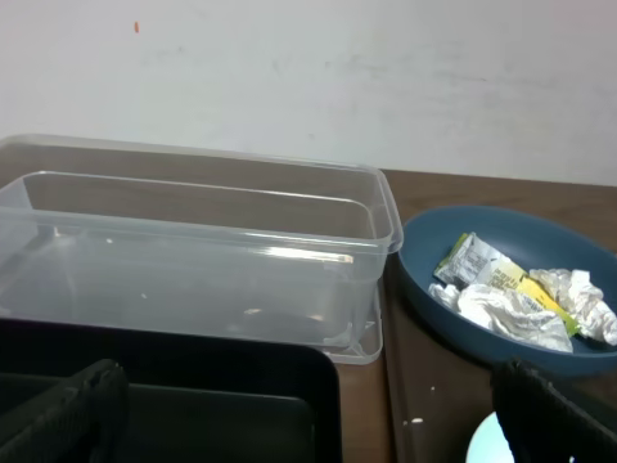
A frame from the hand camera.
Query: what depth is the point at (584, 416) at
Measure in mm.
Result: roughly 67 mm
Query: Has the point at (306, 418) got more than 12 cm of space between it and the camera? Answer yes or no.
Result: yes
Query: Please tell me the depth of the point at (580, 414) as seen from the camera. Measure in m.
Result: roughly 0.068 m
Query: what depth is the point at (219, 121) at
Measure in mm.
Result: roughly 588 mm
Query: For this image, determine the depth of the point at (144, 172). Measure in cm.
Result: roughly 37.3 cm
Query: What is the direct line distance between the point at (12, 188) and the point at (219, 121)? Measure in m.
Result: roughly 0.294 m
